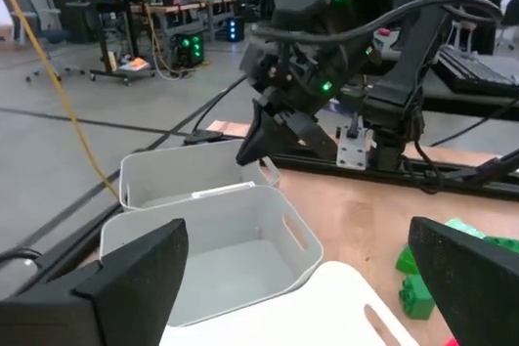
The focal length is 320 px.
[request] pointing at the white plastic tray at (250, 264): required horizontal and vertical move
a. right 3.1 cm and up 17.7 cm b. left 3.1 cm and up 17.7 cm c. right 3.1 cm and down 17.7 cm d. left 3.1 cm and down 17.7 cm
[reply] d
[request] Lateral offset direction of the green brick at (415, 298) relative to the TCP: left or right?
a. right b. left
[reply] a
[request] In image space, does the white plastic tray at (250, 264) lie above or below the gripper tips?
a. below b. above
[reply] a
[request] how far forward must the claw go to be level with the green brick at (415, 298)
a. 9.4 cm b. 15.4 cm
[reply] b
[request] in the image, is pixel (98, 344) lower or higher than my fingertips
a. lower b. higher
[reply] a
